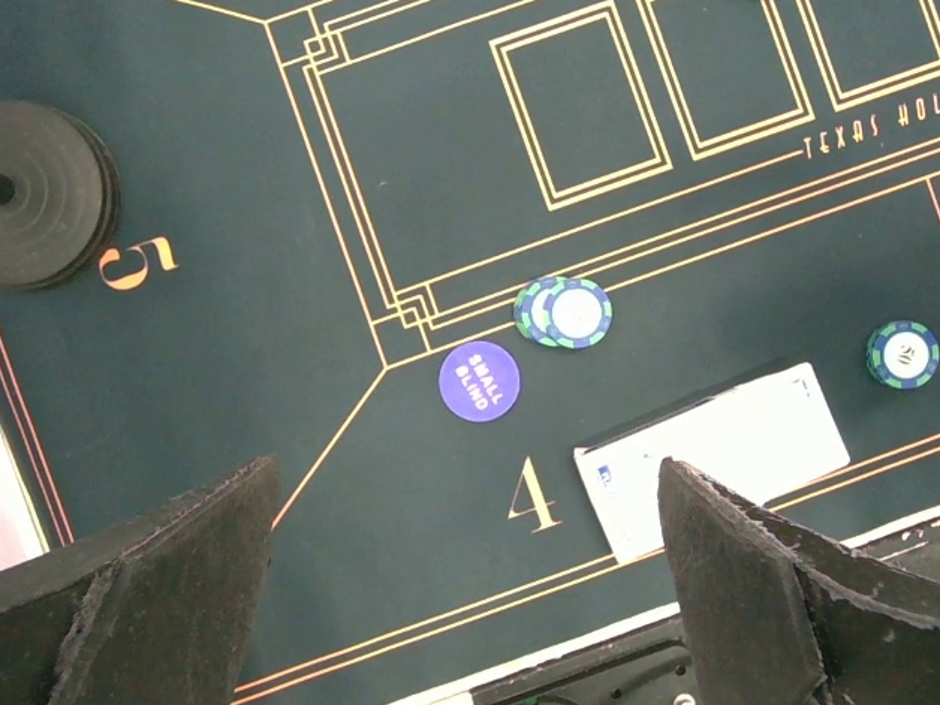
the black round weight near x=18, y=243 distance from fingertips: 0.36 m
